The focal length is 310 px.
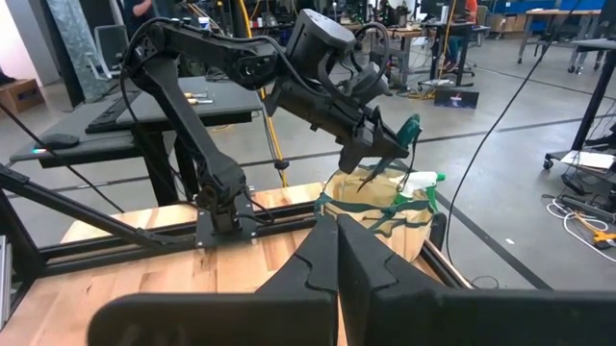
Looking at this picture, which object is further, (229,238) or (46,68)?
(46,68)

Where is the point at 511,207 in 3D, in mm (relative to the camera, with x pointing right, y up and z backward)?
(1449, -225, -2166)

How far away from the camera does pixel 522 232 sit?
194.4cm

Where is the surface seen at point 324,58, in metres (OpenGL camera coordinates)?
(0.025, 0.145, -0.385)

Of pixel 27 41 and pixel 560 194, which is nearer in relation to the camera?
pixel 560 194

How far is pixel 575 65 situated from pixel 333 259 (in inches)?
287.02

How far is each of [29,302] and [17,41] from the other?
19.486 ft

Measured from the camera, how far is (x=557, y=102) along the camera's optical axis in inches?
159.65

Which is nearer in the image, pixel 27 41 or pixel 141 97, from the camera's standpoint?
pixel 141 97

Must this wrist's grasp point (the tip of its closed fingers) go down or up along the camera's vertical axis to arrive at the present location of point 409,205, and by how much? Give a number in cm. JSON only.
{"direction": "down", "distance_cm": 3.2}

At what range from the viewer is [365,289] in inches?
2.75

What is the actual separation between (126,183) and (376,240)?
2992 millimetres

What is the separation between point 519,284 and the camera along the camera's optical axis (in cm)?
159.0

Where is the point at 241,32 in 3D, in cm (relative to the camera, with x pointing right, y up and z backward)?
(-26.4, 59.2, -128.3)

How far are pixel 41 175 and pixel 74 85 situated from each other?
6.282 feet

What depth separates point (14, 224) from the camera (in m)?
0.533

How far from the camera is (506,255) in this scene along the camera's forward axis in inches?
69.59

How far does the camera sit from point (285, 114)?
410.3 cm

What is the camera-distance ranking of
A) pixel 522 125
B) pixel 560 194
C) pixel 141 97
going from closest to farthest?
pixel 141 97
pixel 560 194
pixel 522 125

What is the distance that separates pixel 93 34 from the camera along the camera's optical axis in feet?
13.282

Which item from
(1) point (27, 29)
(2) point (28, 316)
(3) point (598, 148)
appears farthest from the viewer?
(1) point (27, 29)

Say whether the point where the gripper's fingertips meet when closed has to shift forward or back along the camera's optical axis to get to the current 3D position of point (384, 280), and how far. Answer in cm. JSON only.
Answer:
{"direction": "back", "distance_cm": 4.7}

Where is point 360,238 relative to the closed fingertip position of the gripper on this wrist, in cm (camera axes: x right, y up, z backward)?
(0.4, 0.1, 2.6)

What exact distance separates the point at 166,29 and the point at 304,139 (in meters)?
2.843

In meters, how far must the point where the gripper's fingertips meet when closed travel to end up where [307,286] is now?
0.051

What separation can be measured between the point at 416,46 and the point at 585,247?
4.289m

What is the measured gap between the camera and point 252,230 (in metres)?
0.656
